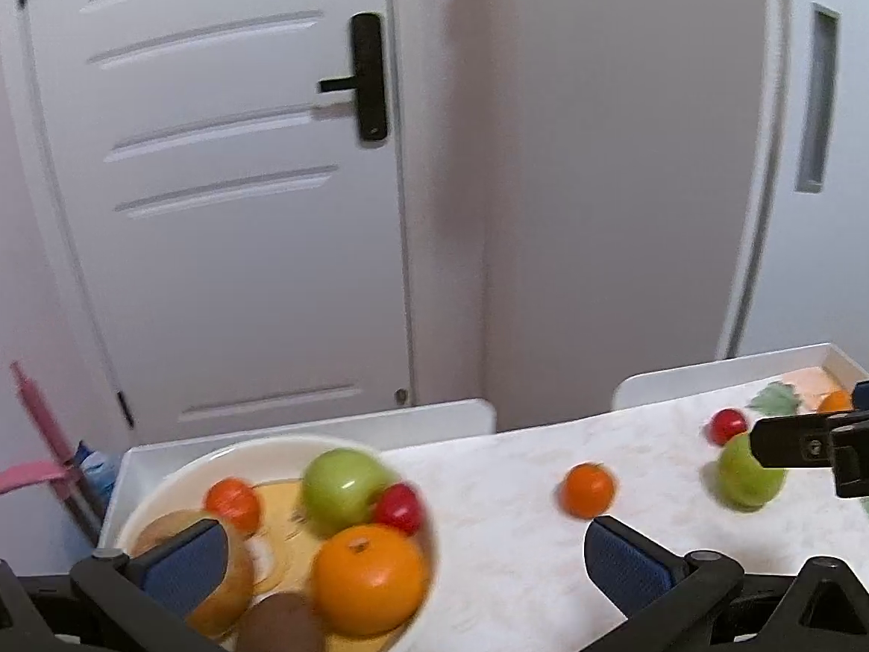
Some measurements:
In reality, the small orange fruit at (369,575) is 6.1 centimeters wide.
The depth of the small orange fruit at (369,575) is 26.6 centimeters.
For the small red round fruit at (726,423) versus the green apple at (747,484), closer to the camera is the green apple.
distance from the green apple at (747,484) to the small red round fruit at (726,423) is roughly 7.9 centimeters
